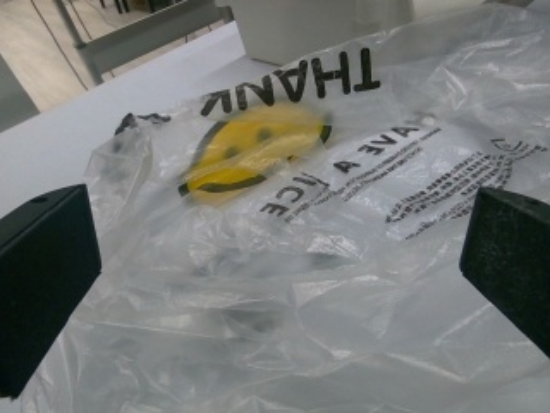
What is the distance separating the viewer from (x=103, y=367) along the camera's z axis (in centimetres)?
16.0

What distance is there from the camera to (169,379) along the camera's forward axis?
15.2cm

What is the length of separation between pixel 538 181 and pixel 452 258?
7.4 cm

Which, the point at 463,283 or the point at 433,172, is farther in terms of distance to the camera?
the point at 433,172

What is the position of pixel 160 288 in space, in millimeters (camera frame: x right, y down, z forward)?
(-59, 42, 187)

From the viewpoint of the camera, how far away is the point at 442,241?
0.583ft

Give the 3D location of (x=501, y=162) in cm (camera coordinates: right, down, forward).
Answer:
(12.5, -2.4, 21.3)

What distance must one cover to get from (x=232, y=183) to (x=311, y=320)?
106 mm

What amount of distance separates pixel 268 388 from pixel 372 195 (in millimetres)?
117

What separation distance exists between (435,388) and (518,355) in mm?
32

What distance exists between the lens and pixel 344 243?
0.19 meters

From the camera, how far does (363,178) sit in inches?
8.83

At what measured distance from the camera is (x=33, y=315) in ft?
0.21

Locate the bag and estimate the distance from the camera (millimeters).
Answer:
(337,224), 198 millimeters

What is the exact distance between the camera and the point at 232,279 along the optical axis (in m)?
0.18

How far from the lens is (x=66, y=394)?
6.02 inches

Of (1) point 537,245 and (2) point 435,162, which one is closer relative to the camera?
(1) point 537,245

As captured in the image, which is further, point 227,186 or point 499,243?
point 227,186
